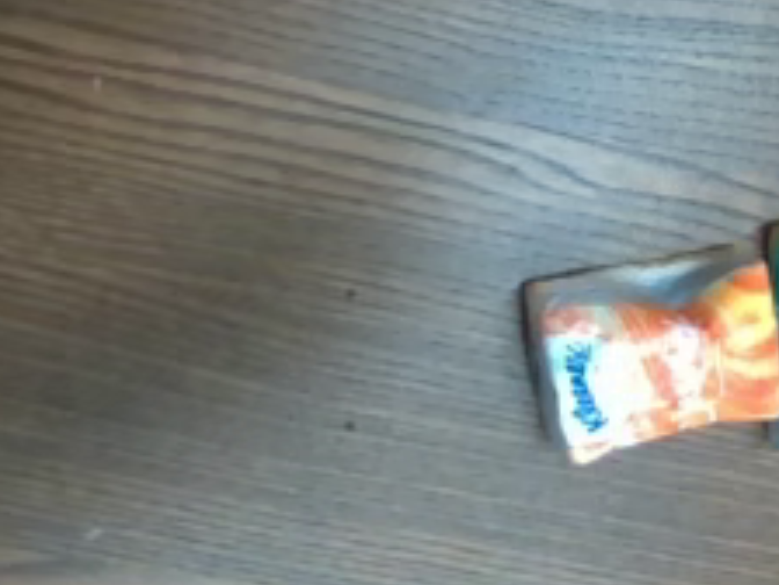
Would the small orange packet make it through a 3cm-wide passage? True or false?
False.

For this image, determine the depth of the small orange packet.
34.2cm.

